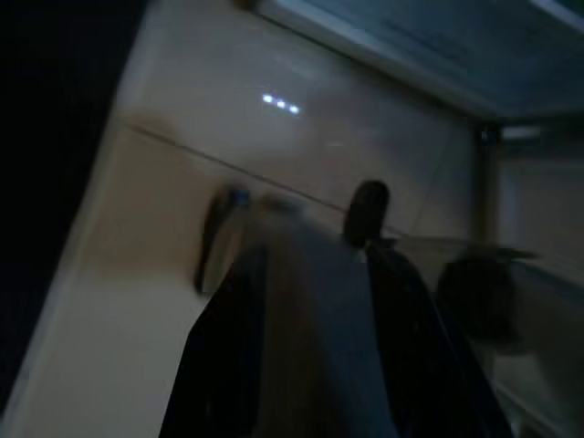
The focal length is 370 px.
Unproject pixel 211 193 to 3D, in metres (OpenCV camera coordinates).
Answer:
(-0.137, -0.039, 0.610)

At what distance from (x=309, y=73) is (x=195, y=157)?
0.235 metres

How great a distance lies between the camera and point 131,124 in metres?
0.570

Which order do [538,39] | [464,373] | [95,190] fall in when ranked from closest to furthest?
[464,373] < [538,39] < [95,190]

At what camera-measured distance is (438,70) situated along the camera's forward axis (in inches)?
23.93

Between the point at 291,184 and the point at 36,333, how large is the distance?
464 millimetres

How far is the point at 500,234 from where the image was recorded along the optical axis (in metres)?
0.691

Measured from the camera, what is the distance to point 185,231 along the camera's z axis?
60.8cm

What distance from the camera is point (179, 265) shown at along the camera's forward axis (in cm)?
61.2

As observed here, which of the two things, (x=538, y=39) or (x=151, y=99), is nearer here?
(x=538, y=39)

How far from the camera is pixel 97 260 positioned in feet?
1.908

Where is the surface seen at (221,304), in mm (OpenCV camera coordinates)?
(-16, 19, 82)

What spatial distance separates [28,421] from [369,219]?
25.52 inches

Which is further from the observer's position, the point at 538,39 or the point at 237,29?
the point at 237,29

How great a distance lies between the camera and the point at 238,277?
0.088 metres

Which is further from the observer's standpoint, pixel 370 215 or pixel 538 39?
pixel 370 215

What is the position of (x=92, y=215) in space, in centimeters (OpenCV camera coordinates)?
(-31.3, -0.3, 57.2)

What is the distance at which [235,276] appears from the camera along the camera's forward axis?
3.46 inches

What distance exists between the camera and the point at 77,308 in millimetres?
584

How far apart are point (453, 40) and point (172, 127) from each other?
0.440 meters

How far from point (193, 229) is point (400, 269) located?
0.554 metres

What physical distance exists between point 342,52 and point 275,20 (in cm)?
11.9

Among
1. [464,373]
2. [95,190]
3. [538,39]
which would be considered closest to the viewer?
[464,373]
